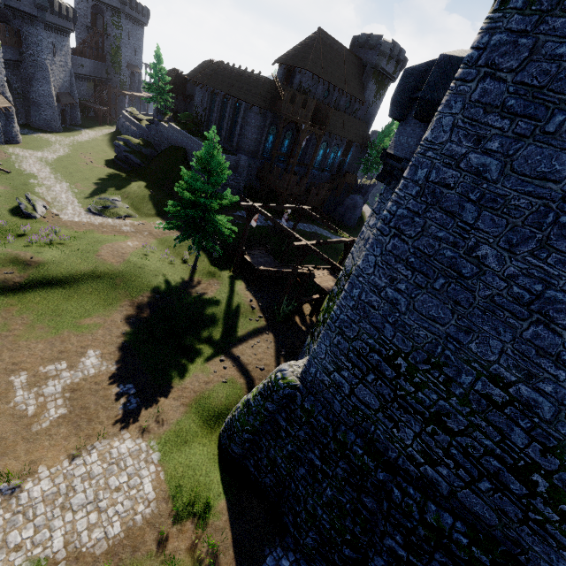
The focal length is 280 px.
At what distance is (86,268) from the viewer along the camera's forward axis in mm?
20453

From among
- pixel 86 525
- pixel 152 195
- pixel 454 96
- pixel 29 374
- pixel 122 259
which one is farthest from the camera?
pixel 152 195

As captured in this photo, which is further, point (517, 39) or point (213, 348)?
point (213, 348)

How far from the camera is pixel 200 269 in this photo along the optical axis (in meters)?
24.9

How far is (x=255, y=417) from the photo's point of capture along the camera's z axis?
11.7 metres

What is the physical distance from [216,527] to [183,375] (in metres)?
7.46

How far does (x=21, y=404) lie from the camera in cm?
1240

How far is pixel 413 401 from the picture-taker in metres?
7.86

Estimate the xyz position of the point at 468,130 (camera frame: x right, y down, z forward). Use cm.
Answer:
(398, -328, 608)

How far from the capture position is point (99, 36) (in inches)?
2341

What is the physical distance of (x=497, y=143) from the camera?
5770mm

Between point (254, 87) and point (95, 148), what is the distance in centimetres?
2918

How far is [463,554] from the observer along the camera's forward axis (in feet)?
23.1

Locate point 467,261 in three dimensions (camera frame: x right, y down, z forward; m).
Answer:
(4.20, -0.49, 6.45)

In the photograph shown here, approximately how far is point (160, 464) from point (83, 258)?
16.2 metres

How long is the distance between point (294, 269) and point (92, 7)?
7974 centimetres

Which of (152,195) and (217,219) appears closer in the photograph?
(217,219)

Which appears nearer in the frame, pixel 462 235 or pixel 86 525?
pixel 462 235

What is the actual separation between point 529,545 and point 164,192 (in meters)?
39.7

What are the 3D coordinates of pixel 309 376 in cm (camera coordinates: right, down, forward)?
(101, 349, 1059)

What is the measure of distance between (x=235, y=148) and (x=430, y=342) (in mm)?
37041

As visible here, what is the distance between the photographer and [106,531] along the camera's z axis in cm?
964

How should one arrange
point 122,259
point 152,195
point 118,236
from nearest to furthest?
point 122,259 < point 118,236 < point 152,195
